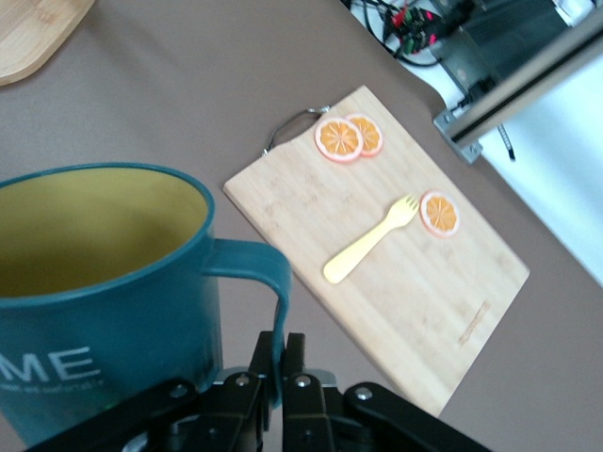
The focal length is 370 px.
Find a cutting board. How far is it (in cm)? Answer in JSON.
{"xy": [424, 301], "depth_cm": 41.1}
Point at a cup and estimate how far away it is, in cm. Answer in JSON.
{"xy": [114, 259], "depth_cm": 15.1}
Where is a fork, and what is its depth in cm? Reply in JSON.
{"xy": [405, 207], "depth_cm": 42.9}
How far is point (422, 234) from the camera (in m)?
0.436
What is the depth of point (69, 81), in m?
0.371
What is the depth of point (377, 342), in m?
0.380
